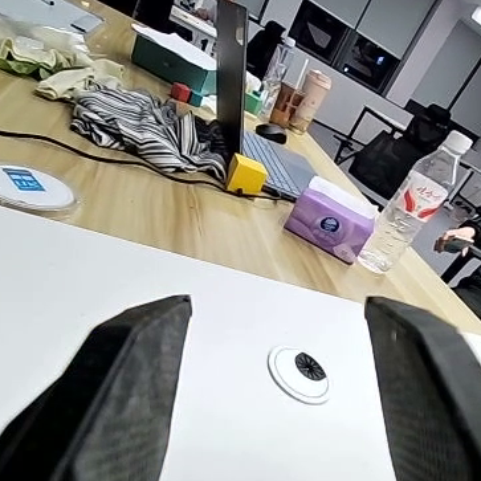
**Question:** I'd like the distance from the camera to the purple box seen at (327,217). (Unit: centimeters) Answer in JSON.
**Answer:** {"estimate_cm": 59.2}

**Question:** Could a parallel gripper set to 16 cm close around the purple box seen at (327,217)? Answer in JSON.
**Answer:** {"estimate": true}

